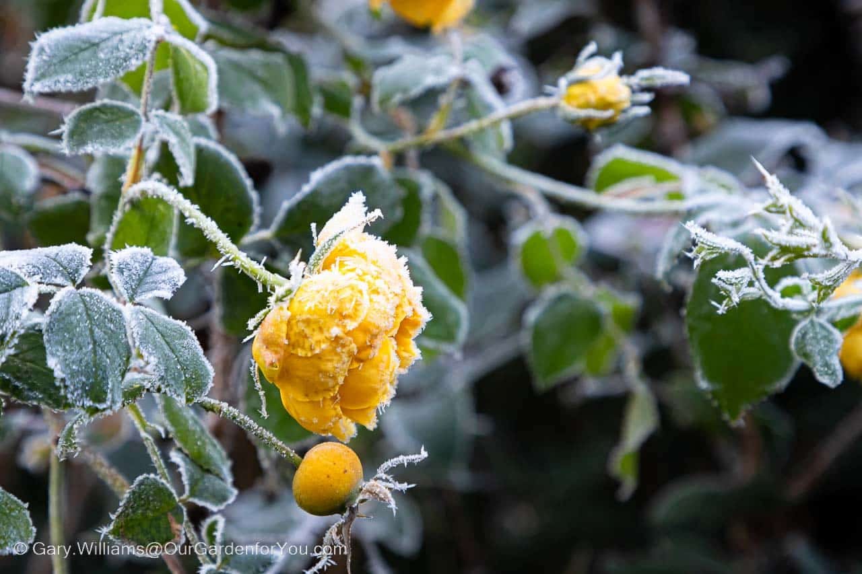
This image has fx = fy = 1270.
estimated 3D distance, the spot at pixel [376, 310] to the twig at [250, 427] = 4.6 cm
depth at the twig at [250, 427] = 32.8 cm
the green leaf at [737, 344] z distance from camera = 40.7 cm
